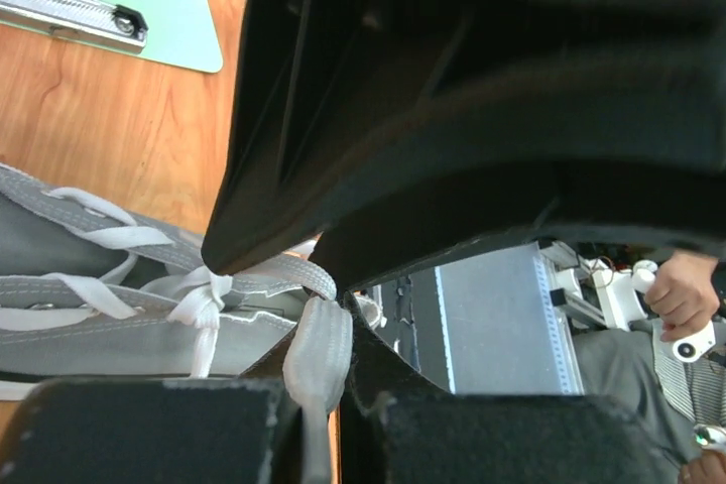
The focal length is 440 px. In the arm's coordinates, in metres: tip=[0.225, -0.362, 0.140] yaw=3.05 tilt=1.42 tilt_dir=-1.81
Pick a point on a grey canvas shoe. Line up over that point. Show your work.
Grey canvas shoe: pixel (62, 286)
Where the gripper would land: (334, 296)
Offset right in the picture ≈ -0.067 m
Offset up in the picture ≈ 0.006 m
Picture right, in the arm's axes = (cos(yaw), sin(yaw)) = (cos(3.05), sin(3.05)) = (-0.996, 0.091)
Picture up, in the arm's axes = (-sin(yaw), cos(yaw)) = (-0.091, -0.996)
Move = offset right * picture right + offset up * picture up = -0.067 * (-0.996, 0.091) + 0.006 * (-0.091, -0.996) = (0.066, -0.012) m
Goal = tip + move = (0.225, -0.362) + (0.066, -0.012) = (0.291, -0.374) m
Distance to move = sqrt(0.066^2 + (-0.012)^2) = 0.067 m
Already lined up (within 0.02 m)? 0.067 >= 0.02, so no
